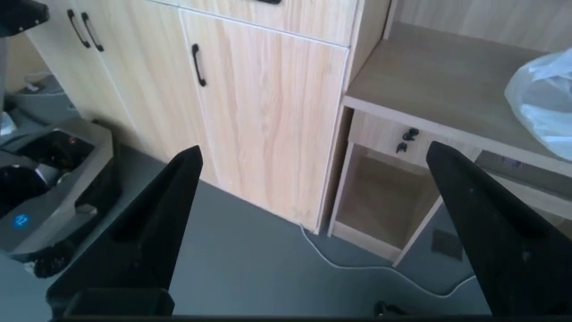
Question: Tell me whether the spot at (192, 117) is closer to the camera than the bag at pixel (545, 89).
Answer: no

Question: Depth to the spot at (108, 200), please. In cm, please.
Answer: 122.9

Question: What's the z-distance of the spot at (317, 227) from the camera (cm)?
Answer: 111.3

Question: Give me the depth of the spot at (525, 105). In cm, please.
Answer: 56.1

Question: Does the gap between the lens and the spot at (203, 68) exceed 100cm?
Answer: no

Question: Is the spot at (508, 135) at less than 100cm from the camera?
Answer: yes

